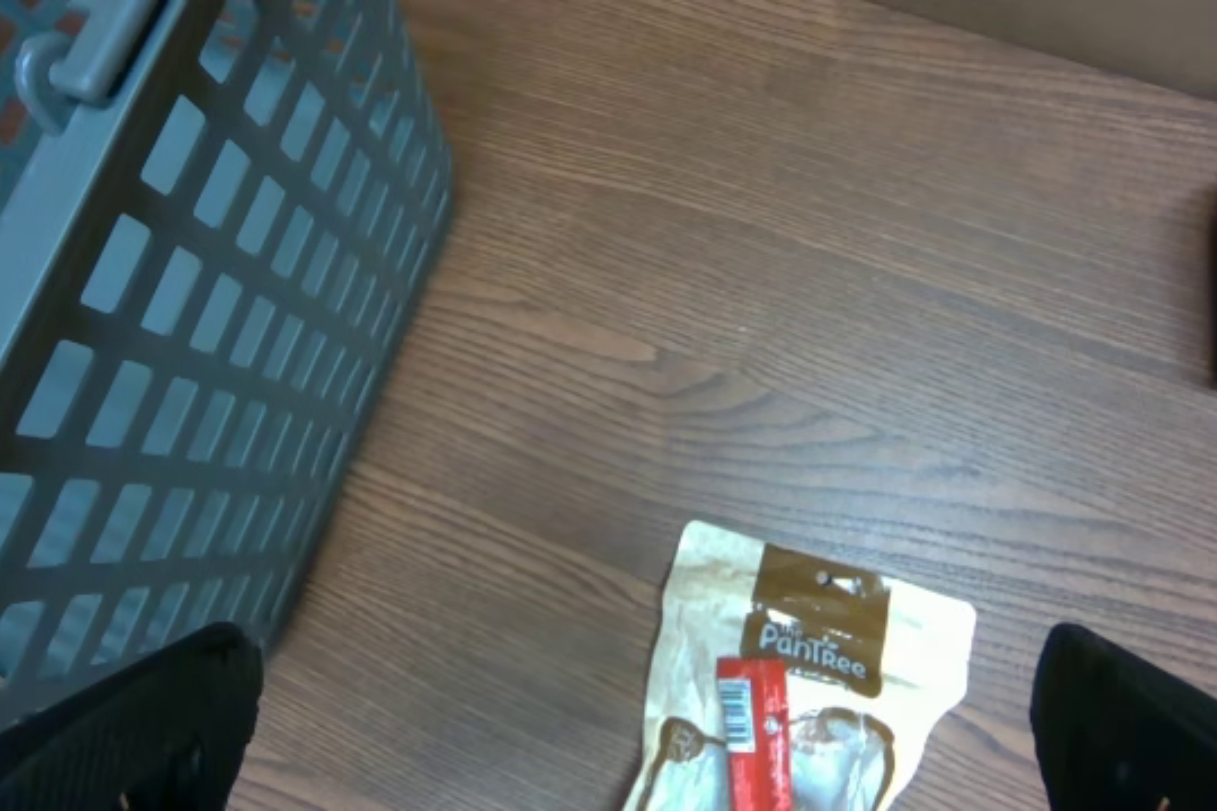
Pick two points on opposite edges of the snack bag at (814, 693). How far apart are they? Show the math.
Physical span ≈ 14.5 cm
Endpoints: (651, 664), (939, 717)
Span in the image = √((939 - 651)² + (717 - 664)²) = 293 px
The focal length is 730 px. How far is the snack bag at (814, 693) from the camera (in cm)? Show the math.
Depth = focal length × physical span / span in the image = 730 × 14.5 / 293 = 36.1 cm
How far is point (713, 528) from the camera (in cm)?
39.7
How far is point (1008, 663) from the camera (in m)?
0.375
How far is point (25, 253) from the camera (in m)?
0.151
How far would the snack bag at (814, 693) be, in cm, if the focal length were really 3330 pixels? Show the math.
Depth = focal length × physical span / span in the image = 3330 × 14.5 / 293 = 164.8 cm
